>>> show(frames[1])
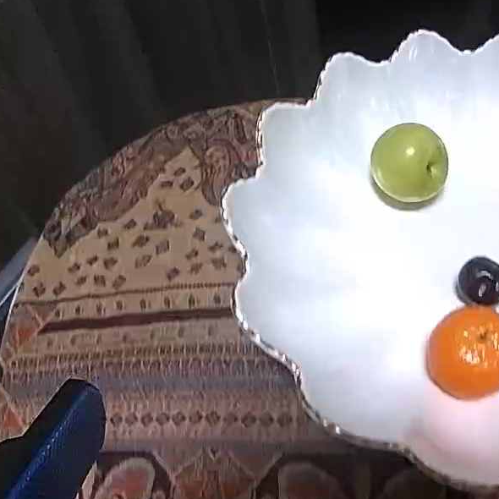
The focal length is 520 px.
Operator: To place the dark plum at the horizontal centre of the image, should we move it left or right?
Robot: Left.
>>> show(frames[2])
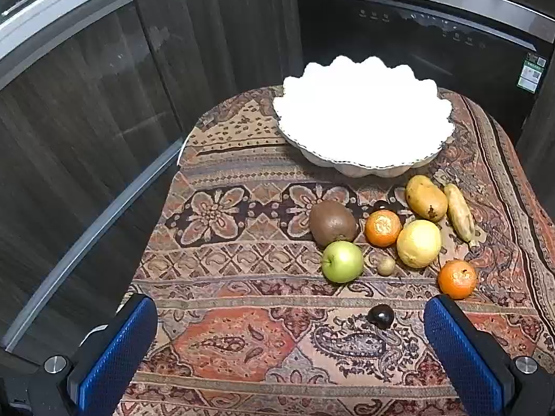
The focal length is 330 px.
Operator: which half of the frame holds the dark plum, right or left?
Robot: Right.
